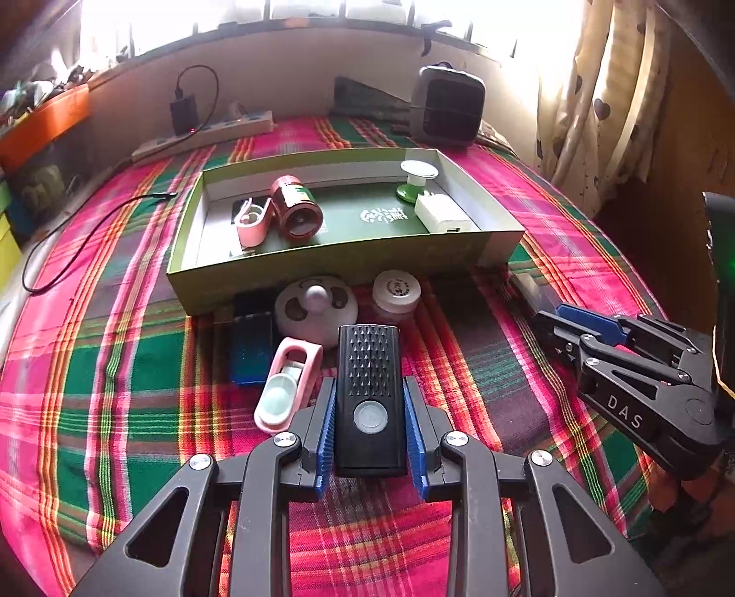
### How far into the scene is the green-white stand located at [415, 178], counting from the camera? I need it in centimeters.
23.0 centimeters from the camera.

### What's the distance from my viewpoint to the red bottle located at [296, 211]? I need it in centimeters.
18.2 centimeters from the camera.

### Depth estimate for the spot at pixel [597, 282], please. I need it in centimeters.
That's 21.9 centimeters.

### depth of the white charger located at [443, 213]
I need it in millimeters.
The depth is 206 millimeters.

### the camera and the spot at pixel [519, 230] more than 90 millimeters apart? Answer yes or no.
yes

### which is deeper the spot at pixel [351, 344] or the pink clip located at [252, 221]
Looks like the pink clip located at [252, 221].

